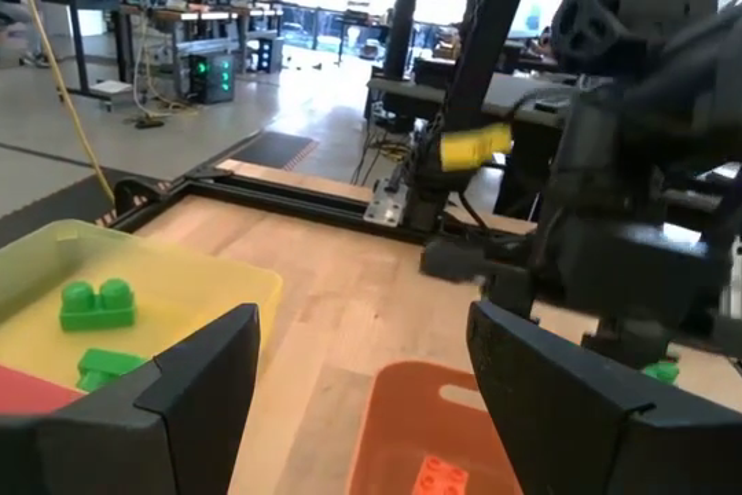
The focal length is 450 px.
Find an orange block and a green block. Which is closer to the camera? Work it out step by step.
Orange block: at (440, 469), depth ≈ 29.9 cm
Green block: at (91, 311), depth ≈ 41.0 cm
Compare the depths: 29.9 < 41.0
Answer: orange block
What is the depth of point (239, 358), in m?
0.091
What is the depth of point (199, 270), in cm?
43.8
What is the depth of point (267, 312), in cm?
39.0
